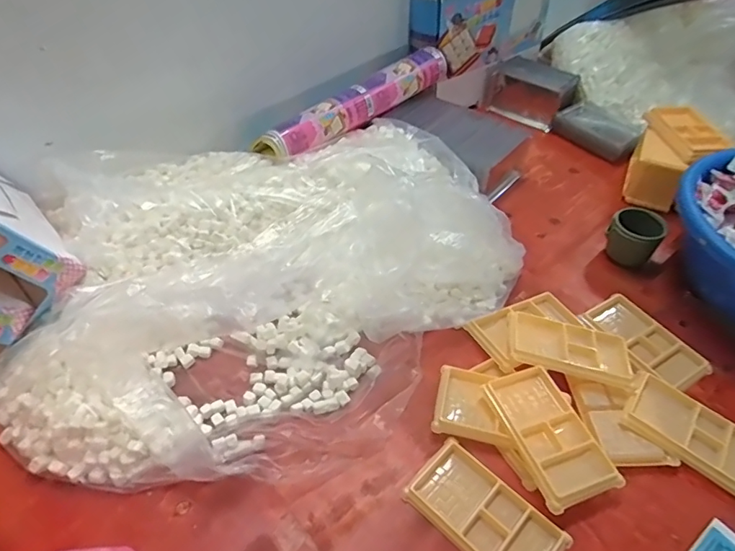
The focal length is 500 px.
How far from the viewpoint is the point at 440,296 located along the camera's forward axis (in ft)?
2.06

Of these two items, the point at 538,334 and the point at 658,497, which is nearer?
the point at 658,497

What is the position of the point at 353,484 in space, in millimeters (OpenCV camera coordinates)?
(-14, 201, 485)

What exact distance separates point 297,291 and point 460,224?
0.23 metres

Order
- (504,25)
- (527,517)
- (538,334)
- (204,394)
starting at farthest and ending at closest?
(504,25) > (538,334) > (204,394) > (527,517)

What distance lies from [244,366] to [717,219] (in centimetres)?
61.8

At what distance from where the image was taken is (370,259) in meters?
0.65

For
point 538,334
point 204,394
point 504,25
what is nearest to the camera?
point 204,394

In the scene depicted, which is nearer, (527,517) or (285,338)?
(527,517)

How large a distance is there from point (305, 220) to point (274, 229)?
0.04m

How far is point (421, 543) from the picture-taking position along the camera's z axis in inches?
17.94

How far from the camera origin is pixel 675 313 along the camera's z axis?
0.65 meters

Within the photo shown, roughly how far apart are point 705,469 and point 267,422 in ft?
1.43

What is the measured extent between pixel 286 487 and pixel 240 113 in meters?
0.58

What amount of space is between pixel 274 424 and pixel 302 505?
0.08 meters

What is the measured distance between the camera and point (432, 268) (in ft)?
2.07

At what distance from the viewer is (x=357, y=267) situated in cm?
63.7

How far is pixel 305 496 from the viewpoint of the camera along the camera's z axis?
476mm

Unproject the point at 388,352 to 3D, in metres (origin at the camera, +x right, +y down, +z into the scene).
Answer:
(0.024, 0.088, 0.576)

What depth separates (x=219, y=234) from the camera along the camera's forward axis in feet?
2.11

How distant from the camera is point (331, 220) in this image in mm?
655

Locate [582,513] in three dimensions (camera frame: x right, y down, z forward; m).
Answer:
(0.203, 0.224, 0.477)

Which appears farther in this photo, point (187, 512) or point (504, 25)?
point (504, 25)
